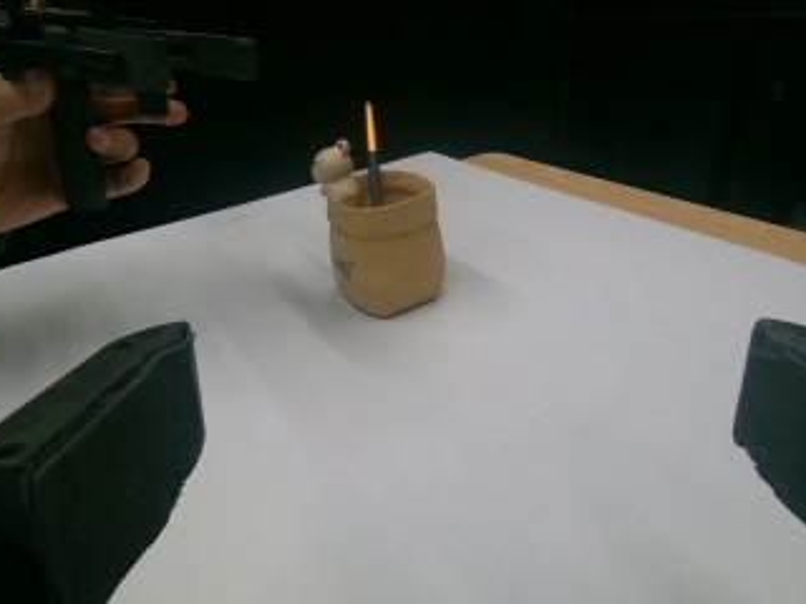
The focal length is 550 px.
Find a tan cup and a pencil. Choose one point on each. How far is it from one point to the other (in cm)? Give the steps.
Tan cup: at (386, 245), depth ~ 33.5 cm
Pencil: at (376, 182), depth ~ 36.1 cm
Difference in the image plane ~ 4.5 cm
Depth difference = 36.1 - 33.5 = 2.6 cm
Distance = sqrt(difference in the image plane**2 + depth difference**2) = sqrt(4.5**2 + 2.6**2) = 5.2 cm
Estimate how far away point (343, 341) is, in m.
0.342
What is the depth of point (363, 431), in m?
0.270
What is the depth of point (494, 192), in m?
0.548
